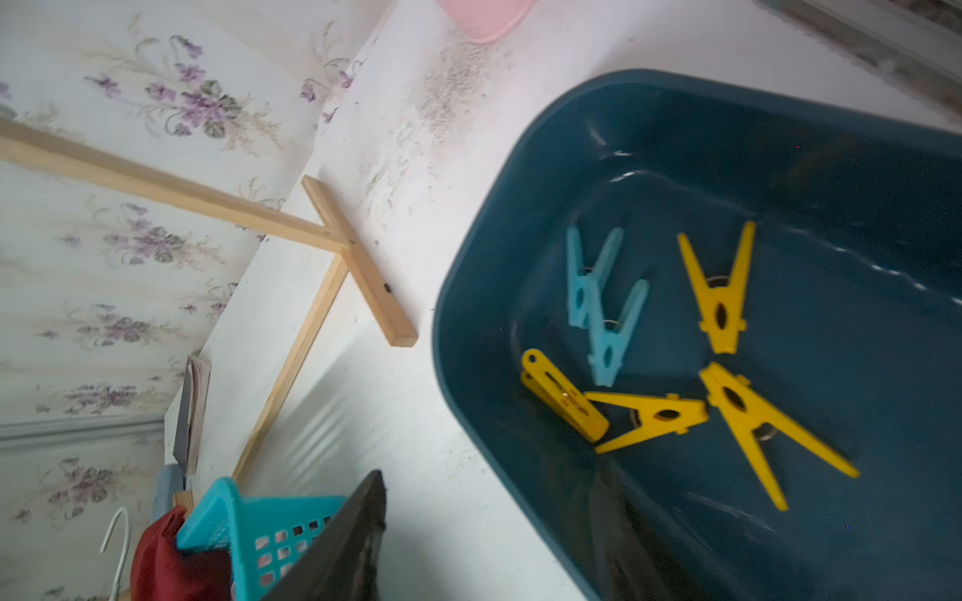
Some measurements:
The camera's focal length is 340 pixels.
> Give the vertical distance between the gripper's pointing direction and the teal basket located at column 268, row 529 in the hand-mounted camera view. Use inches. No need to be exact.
down 6 in
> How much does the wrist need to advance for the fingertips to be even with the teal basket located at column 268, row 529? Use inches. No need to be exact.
roughly 3 in
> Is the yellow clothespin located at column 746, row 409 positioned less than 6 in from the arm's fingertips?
yes
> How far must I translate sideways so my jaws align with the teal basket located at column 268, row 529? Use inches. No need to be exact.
left 6 in
